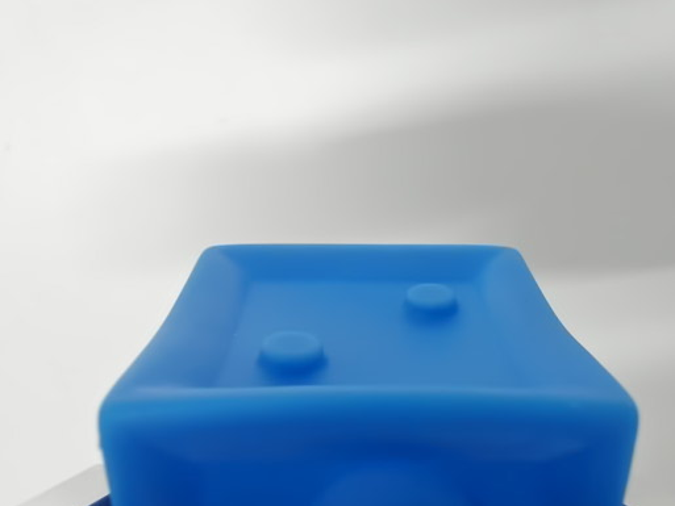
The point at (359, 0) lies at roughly 0.201 m from the camera.
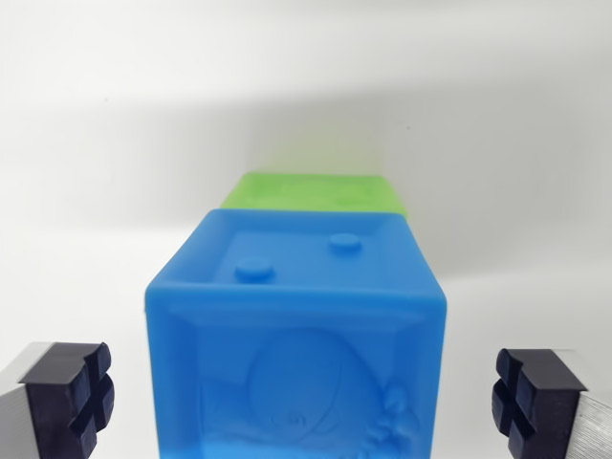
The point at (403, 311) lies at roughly 0.087 m from the camera.
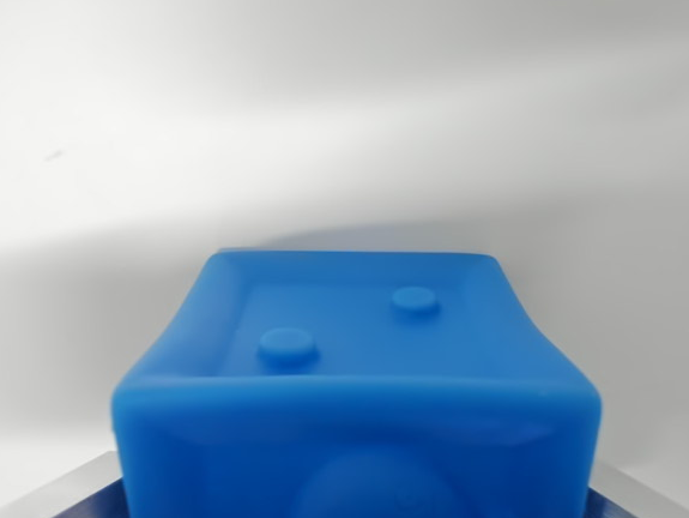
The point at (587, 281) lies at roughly 0.111 m from the camera.
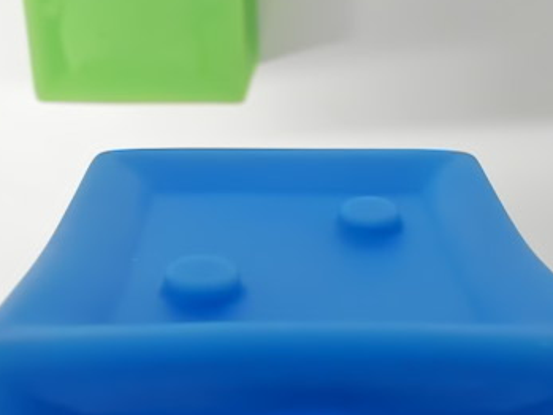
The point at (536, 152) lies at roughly 0.257 m from the camera.
